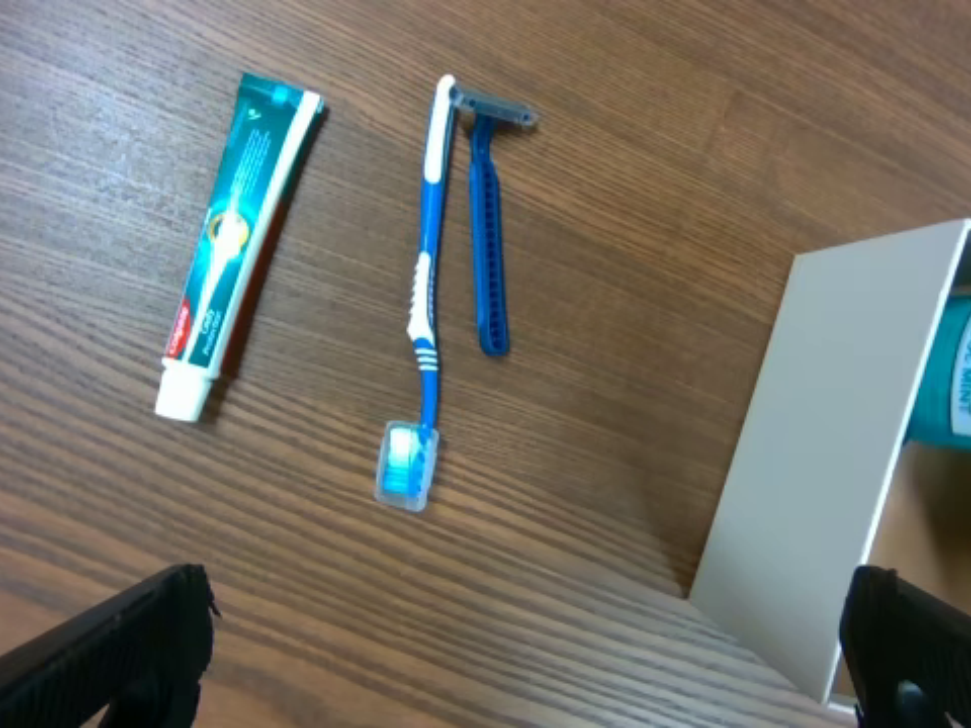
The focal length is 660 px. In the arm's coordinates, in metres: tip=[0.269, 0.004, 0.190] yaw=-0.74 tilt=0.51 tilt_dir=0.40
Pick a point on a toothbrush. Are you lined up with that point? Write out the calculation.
Toothbrush: pixel (411, 443)
Where the gripper would land: (425, 444)
Gap right in the picture: about -0.006 m
Gap up in the picture: about 0.000 m
Picture right, in the arm's axes = (cos(yaw), sin(yaw)) = (cos(-0.74), sin(-0.74)) = (0.738, -0.674)
Picture up, in the arm's axes = (-sin(yaw), cos(yaw)) = (0.674, 0.738)
Move = gap right * picture right + gap up * picture up = -0.006 * (0.738, -0.674) + 0.000 * (0.674, 0.738) = (-0.004, 0.004) m
Goal = tip + move = (0.269, 0.004) + (-0.004, 0.004) = (0.265, 0.008) m
Length of the move = sqrt((-0.004)^2 + 0.004^2) = 0.006 m
Lined up (within 0.02 m)? 0.006 < 0.02, so yes
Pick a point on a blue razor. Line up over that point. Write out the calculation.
Blue razor: pixel (496, 112)
Where the gripper would land: (425, 444)
Gap right in the picture: about 0.029 m
Gap up in the picture: about 0.144 m
Picture right, in the arm's axes = (cos(yaw), sin(yaw)) = (cos(-0.74), sin(-0.74)) = (0.738, -0.674)
Picture up, in the arm's axes = (-sin(yaw), cos(yaw)) = (0.674, 0.738)
Move = gap right * picture right + gap up * picture up = 0.029 * (0.738, -0.674) + 0.144 * (0.674, 0.738) = (0.118, 0.087) m
Goal = tip + move = (0.269, 0.004) + (0.118, 0.087) = (0.387, 0.091) m
Length of the move = sqrt(0.118^2 + 0.087^2) = 0.147 m
Lined up already (within 0.02 m)? 0.147 >= 0.02, so no
